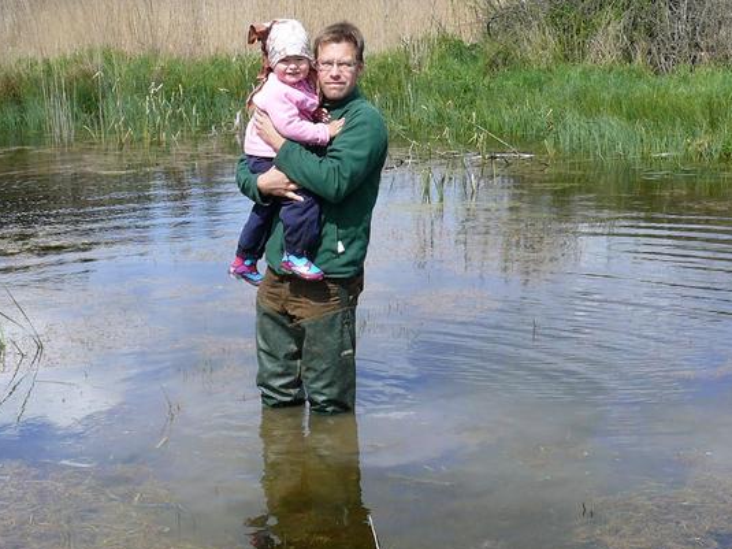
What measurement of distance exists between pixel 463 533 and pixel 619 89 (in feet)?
37.1

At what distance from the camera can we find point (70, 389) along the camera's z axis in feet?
17.6

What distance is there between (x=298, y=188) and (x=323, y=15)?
14.8m

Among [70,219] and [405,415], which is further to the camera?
[70,219]

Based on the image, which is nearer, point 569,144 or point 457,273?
point 457,273

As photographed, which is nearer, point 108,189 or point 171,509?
point 171,509

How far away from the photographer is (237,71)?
16828 millimetres

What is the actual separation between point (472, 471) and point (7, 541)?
1.66m

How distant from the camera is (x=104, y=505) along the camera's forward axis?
13.6ft

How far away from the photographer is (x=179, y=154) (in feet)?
44.3

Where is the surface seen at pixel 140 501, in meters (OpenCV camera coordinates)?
(-0.81, 0.82, 4.16)

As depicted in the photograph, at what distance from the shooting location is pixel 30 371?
5.63m

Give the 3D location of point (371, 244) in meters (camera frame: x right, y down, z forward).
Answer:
(0.04, -0.22, 8.31)

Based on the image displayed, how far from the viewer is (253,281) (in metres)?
4.96

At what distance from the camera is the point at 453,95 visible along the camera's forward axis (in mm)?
15251

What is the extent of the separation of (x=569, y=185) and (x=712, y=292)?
397 centimetres

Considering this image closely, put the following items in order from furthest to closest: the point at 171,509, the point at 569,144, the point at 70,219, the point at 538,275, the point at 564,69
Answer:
the point at 564,69
the point at 569,144
the point at 70,219
the point at 538,275
the point at 171,509

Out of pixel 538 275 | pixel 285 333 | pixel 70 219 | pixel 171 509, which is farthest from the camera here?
pixel 70 219

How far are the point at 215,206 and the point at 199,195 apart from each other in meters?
0.64

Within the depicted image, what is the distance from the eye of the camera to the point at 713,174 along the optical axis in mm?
10591

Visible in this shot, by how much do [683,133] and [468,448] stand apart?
8218 millimetres

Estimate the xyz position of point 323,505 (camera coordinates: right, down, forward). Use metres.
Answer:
(-0.15, 0.84, 4.11)

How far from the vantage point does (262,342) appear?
4877mm
